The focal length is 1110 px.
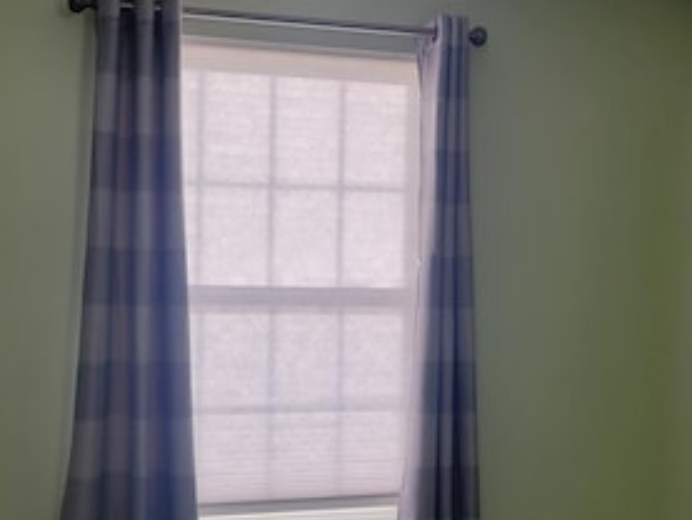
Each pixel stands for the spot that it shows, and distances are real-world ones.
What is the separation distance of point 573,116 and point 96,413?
1.70m

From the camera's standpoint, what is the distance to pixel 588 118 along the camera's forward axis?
3487 millimetres

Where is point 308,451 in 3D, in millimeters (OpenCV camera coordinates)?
(-110, 563, 3244)

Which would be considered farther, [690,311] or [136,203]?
[690,311]

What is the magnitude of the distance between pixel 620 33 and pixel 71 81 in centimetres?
169

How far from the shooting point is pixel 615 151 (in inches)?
138

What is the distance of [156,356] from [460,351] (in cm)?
87

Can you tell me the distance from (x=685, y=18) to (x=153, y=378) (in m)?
2.03

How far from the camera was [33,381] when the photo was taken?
9.82 feet

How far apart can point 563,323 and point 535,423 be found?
32 cm

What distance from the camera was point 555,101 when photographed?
3.46 metres

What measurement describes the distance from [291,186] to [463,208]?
0.50 metres

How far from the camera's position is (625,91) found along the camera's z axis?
11.5ft

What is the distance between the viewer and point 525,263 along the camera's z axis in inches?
135

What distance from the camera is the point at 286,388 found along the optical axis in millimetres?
3229

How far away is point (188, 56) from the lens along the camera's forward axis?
3.18 meters

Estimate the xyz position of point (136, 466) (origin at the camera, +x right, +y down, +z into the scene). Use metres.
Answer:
(-0.56, 0.55, 2.95)

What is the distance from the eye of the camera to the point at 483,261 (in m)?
3.37

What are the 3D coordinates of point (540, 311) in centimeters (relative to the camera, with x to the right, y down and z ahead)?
(61, 16, 343)
